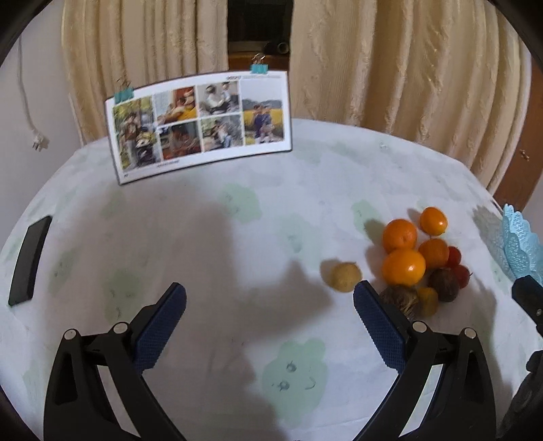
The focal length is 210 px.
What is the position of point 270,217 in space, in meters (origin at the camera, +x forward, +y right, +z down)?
(0.228, 0.000, -0.008)

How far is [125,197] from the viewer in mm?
247

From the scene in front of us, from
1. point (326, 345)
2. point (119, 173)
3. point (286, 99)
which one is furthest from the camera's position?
point (286, 99)

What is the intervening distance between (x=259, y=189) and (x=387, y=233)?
161 mm

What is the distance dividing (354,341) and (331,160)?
0.278 m

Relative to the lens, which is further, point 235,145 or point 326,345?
point 235,145

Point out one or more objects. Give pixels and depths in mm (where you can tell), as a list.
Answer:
- photo calendar (200, 125): 274 mm
- black phone (30, 259)

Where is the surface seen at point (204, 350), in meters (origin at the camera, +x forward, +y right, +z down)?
(0.129, -0.049, 0.094)

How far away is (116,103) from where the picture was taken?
206 millimetres

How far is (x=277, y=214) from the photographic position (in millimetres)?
233

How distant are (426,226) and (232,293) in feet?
0.795

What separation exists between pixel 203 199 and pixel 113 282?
5.63 inches

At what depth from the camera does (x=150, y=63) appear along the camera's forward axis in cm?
40.3

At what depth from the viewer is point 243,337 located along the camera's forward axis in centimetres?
13.9

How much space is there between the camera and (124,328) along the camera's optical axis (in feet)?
0.198

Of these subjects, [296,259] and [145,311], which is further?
[296,259]

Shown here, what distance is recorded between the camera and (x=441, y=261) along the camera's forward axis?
0.159 metres

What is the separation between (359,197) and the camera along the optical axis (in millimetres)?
261
